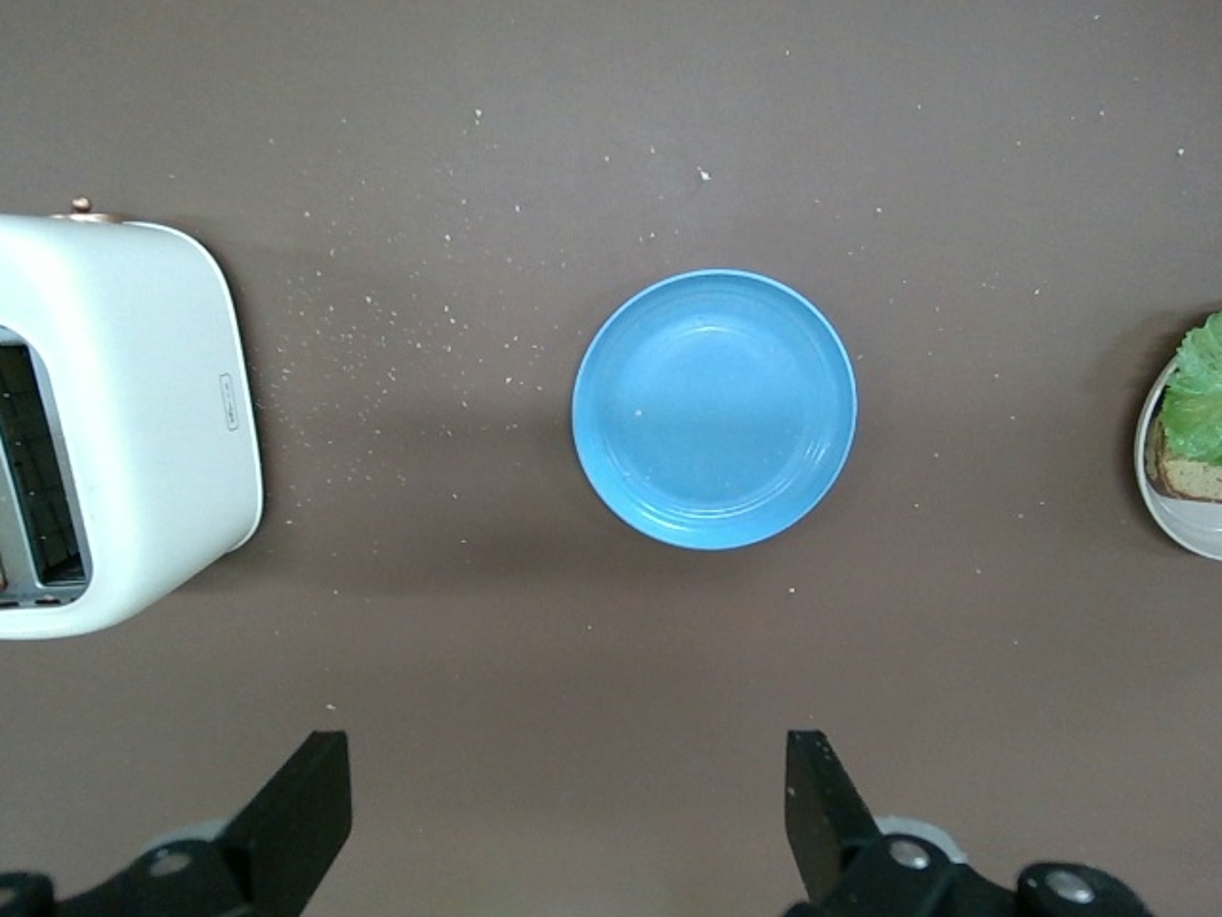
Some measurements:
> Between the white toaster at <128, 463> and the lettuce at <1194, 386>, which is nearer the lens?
The white toaster.
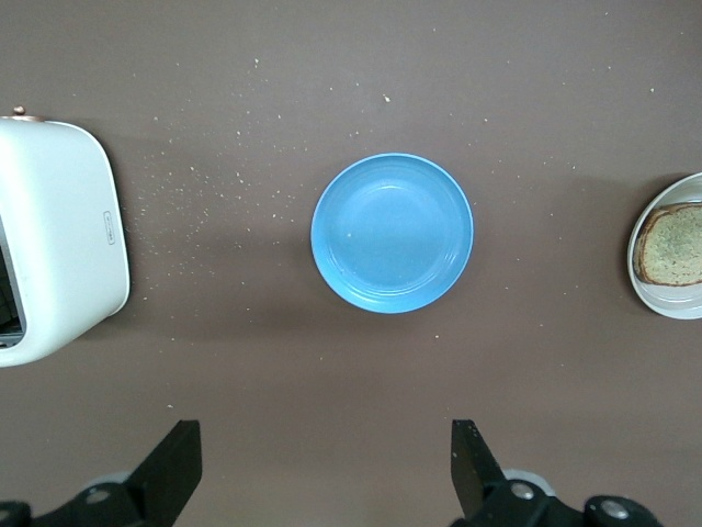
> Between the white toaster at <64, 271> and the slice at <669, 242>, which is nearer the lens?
The white toaster.
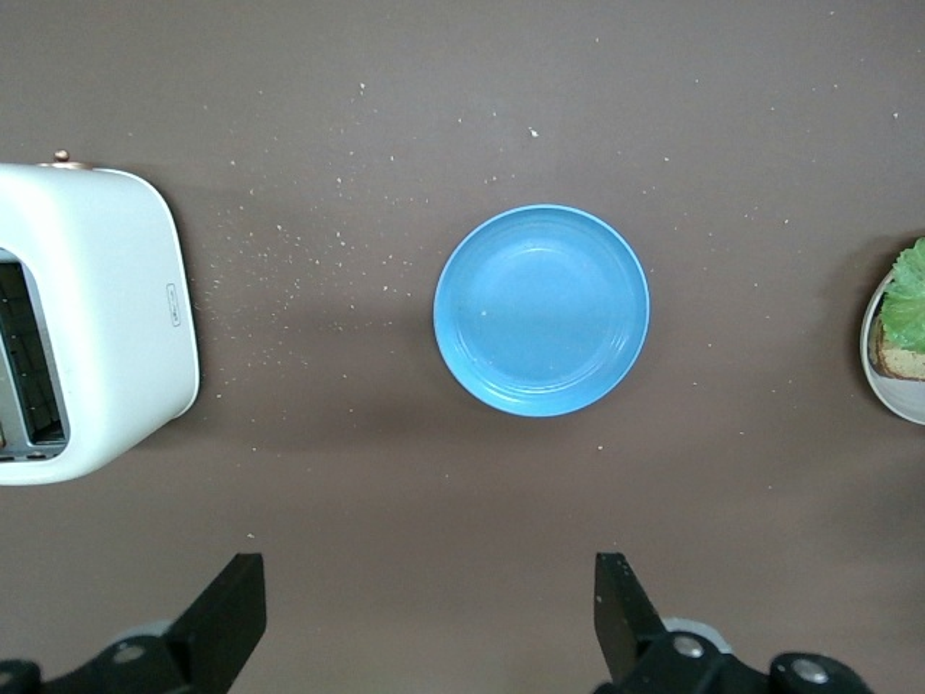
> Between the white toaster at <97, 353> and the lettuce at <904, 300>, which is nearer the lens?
The white toaster.
